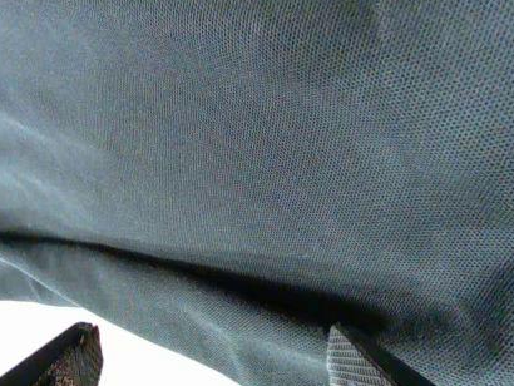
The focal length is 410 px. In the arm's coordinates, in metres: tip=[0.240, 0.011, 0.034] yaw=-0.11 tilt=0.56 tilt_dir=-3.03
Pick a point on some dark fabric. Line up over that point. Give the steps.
Dark fabric: pixel (331, 133)
Going straight down, the gripper lands at: (292, 238)
Offset right in the image ≈ 0.006 m
Offset up in the image ≈ 0.037 m
Image right, in the arm's axes = (cos(yaw), sin(yaw)) = (cos(-0.11), sin(-0.11)) = (0.994, -0.110)
Image up, in the arm's axes = (-sin(yaw), cos(yaw)) = (0.110, 0.994)
Move = offset right × image right + offset up × image up = 0.006 × (0.994, -0.110) + 0.037 × (0.110, 0.994) = (0.010, 0.036) m
Goal = tip + move = (0.240, 0.011) + (0.010, 0.036) = (0.250, 0.047) m
Length of the move = √(0.010² + 0.036²) = 0.037 m
Lined up before the move (within 0.02 m)? 0.037 ≥ 0.02, so no
